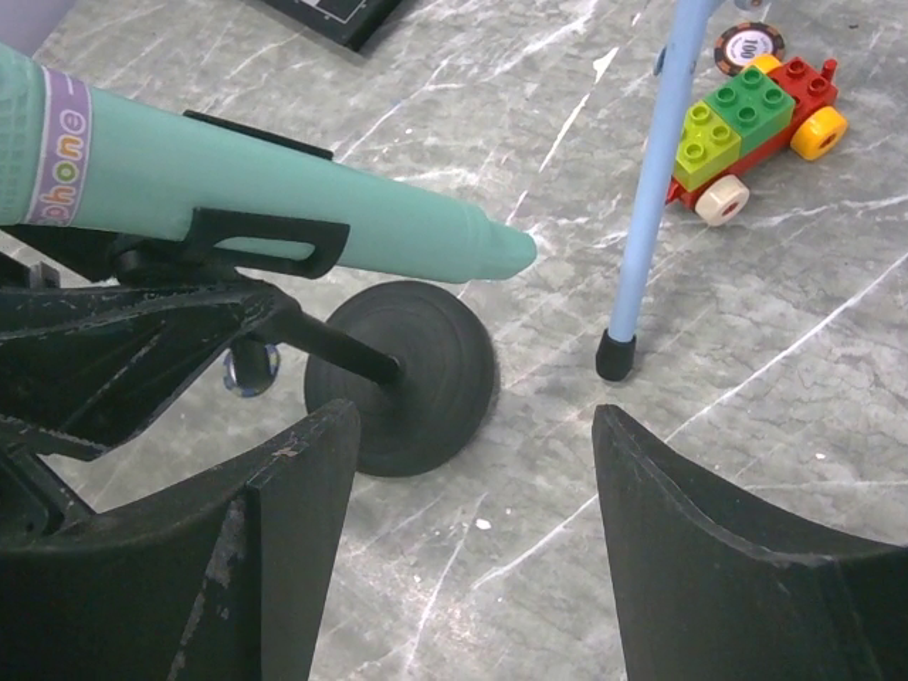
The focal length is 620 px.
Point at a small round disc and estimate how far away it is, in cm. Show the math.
Location: (748, 46)
Edges: (714, 57), (781, 34)
Apparent size = √((781 - 714)² + (57 - 34)²) = 71 px
Physical size ≈ 4.1 cm
Depth = focal length × physical size / apparent size = 620 × 4.1 / 71 = 35.8 cm
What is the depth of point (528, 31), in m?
0.421
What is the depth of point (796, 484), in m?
0.295
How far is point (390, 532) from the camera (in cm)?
34.0
